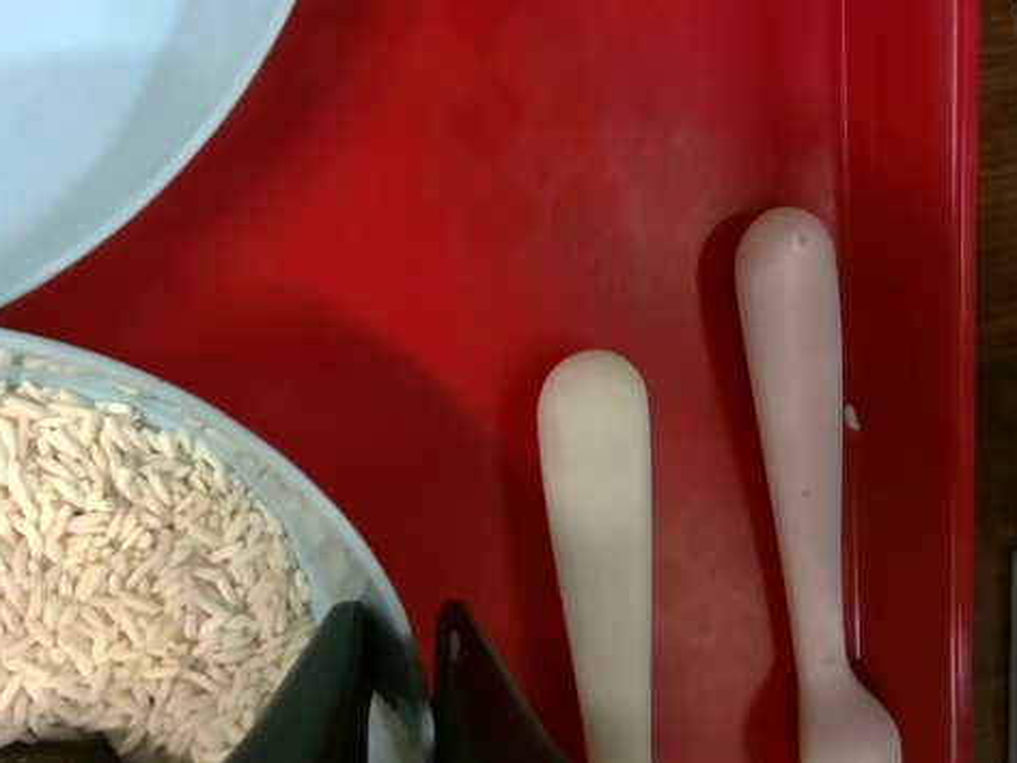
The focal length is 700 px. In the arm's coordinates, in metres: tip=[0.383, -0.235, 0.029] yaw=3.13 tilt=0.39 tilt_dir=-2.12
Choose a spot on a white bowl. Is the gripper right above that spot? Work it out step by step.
White bowl: pixel (281, 488)
Going straight down, the gripper lands at: (361, 549)
Error right in the picture ≈ -0.015 m
Error up in the picture ≈ 0.015 m
Picture right, in the arm's axes = (cos(yaw), sin(yaw)) = (cos(3.13), sin(3.13)) = (-1.000, 0.012)
Picture up, in the arm's axes = (-sin(yaw), cos(yaw)) = (-0.012, -1.000)
Move = error right × picture right + error up × picture up = -0.015 × (-1.000, 0.012) + 0.015 × (-0.012, -1.000) = (0.015, -0.015) m
New position = tip + move = (0.383, -0.235) + (0.015, -0.015) = (0.398, -0.250) m
Length of the move = √(0.015² + (-0.015)²) = 0.021 m
Lined up (within 0.02 m)? 0.021 ≥ 0.02, so no
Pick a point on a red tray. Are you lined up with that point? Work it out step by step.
Red tray: pixel (578, 192)
Going straight down, the gripper lands at: (361, 549)
Error right in the picture ≈ 0.039 m
Error up in the picture ≈ 0.066 m
Picture right, in the arm's axes = (cos(yaw), sin(yaw)) = (cos(3.13), sin(3.13)) = (-1.000, 0.012)
Picture up, in the arm's axes = (-sin(yaw), cos(yaw)) = (-0.012, -1.000)
Move = error right × picture right + error up × picture up = 0.039 × (-1.000, 0.012) + 0.066 × (-0.012, -1.000) = (-0.040, -0.066) m
New position = tip + move = (0.383, -0.235) + (-0.040, -0.066) = (0.343, -0.301) m
Length of the move = √((-0.040)² + (-0.066)²) = 0.077 m
Lined up (within 0.02 m)? 0.077 ≥ 0.02, so no
